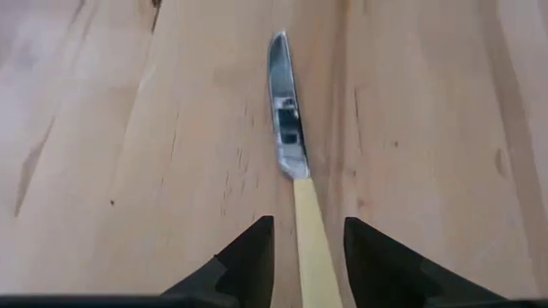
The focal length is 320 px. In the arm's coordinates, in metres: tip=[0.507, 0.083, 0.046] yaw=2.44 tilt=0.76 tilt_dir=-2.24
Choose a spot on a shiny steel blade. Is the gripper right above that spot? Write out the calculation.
Shiny steel blade: pixel (285, 108)
Going straight down, the gripper lands at: (305, 256)
Gap right in the picture ≈ -0.009 m
Gap up in the picture ≈ 0.082 m
Picture right, in the arm's axes = (cos(yaw), sin(yaw)) = (cos(2.44), sin(2.44)) = (-0.764, 0.645)
Picture up, in the arm's axes = (-sin(yaw), cos(yaw)) = (-0.645, -0.764)
Move = gap right · picture right + gap up · picture up = -0.009 · (-0.764, 0.645) + 0.082 · (-0.645, -0.764) = (-0.046, -0.068) m
New position = tip + move = (0.507, 0.083) + (-0.046, -0.068) = (0.461, 0.015) m
Distance to move = √((-0.046)² + (-0.068)²) = 0.082 m
Lined up (within 0.02 m)? 0.082 ≥ 0.02, so no
